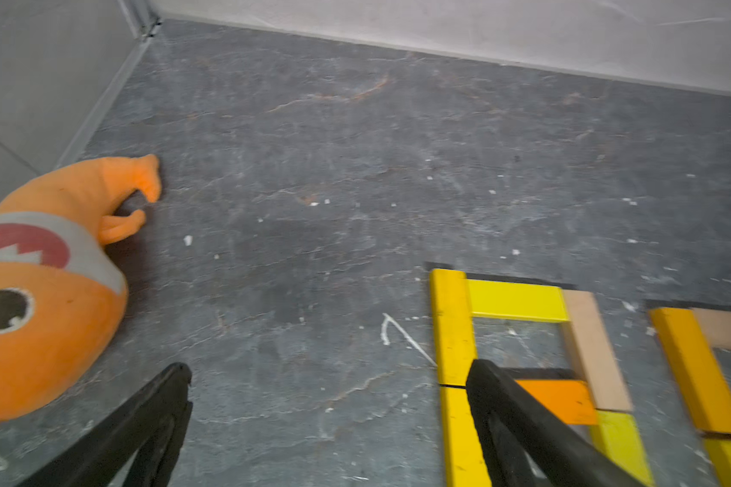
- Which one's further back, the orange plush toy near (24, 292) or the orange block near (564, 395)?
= orange block
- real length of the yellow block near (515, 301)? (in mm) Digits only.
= 86
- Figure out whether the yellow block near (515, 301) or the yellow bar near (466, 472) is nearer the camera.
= yellow bar
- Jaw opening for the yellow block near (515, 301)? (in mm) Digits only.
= 31
